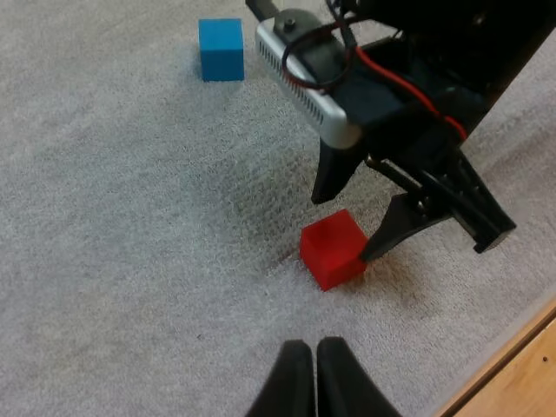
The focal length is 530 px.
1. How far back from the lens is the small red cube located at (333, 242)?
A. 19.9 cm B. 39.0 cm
B
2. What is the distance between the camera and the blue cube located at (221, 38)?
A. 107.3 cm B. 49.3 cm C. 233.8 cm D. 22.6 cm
B
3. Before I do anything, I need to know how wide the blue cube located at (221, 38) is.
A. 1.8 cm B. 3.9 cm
B
